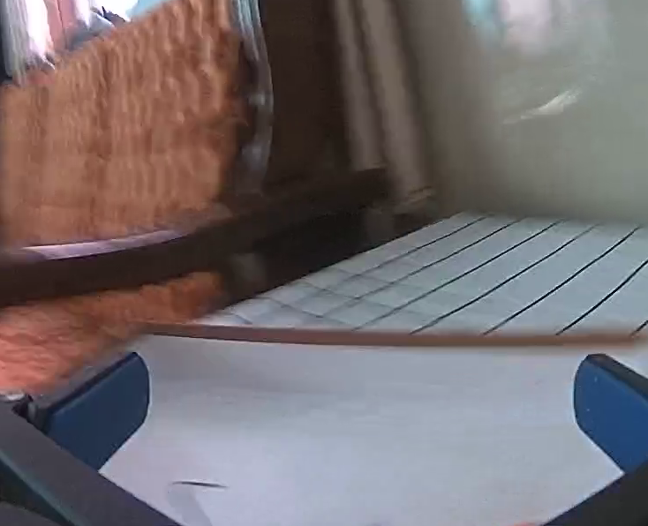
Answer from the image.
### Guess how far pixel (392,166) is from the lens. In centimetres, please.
approx. 80.8 cm

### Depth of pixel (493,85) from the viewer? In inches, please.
approx. 27.8 in

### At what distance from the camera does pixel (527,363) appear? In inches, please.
approx. 13.0 in

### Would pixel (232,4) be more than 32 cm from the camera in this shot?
yes

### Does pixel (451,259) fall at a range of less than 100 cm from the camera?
yes

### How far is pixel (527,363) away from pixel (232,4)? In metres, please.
approx. 0.592 m

